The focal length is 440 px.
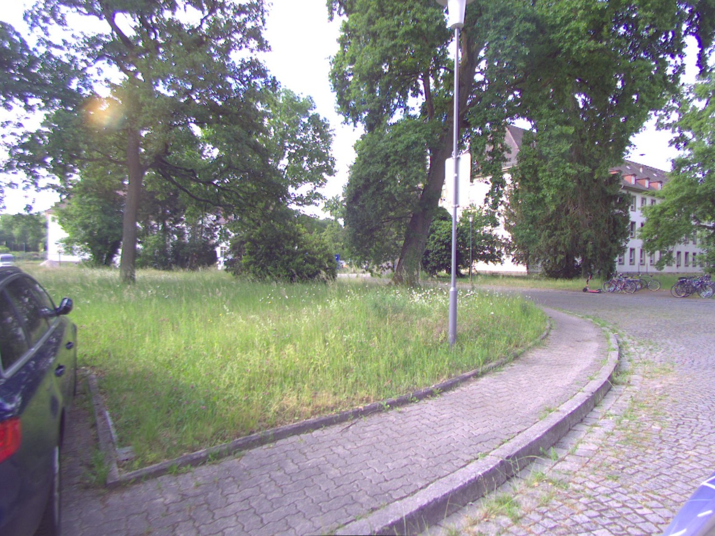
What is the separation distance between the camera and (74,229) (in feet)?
147

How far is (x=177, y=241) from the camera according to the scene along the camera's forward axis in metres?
40.7

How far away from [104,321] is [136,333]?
619 mm

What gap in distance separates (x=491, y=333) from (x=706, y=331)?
654 cm

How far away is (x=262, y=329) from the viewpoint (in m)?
6.36

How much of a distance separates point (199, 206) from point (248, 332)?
22.1 m

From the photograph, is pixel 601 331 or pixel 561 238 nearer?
pixel 601 331

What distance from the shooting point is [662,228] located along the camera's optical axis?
44761mm

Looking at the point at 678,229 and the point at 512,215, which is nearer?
the point at 512,215

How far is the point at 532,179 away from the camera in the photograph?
15069mm

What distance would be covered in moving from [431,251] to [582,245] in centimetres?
1226

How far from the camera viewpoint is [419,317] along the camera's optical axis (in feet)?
23.1

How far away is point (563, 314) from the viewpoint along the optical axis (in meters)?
13.2

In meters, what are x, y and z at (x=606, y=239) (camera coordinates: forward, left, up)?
(32.61, -18.33, 2.03)

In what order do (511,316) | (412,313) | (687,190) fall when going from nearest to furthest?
(412,313) → (511,316) → (687,190)

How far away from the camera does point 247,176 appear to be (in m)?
22.0

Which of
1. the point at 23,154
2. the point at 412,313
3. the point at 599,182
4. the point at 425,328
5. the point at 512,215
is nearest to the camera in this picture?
the point at 425,328

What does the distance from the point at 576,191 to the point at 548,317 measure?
935 inches

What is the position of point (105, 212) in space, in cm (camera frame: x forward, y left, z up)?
(4133, 2343, 496)

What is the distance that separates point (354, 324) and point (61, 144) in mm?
14167

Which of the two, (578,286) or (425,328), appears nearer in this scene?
(425,328)

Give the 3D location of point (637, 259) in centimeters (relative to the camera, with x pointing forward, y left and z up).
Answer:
(5957, -3772, 113)

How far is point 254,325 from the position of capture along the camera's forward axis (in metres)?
5.96
